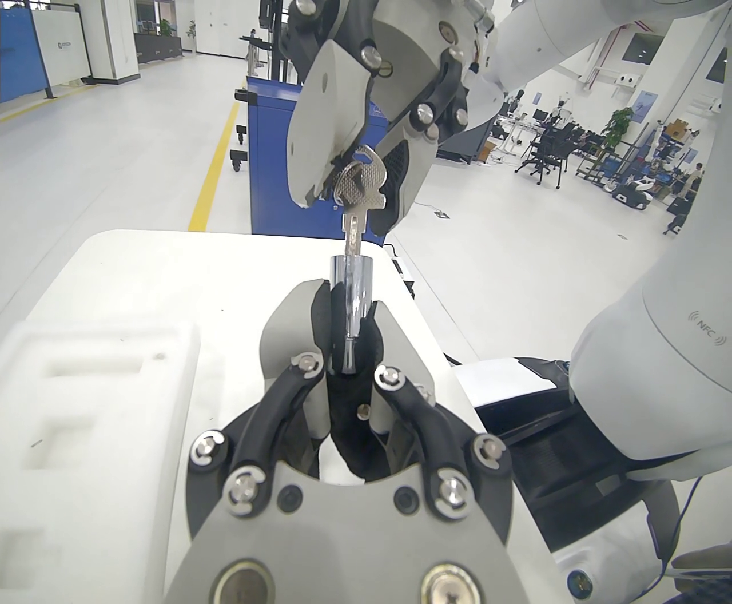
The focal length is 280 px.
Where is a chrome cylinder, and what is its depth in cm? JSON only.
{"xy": [349, 271], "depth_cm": 11.6}
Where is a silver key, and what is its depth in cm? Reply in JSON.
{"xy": [357, 185], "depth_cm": 11.6}
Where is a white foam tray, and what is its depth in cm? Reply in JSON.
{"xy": [95, 401], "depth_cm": 26.1}
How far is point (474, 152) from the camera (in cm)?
443.3
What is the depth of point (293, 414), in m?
0.081
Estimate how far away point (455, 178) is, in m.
3.660
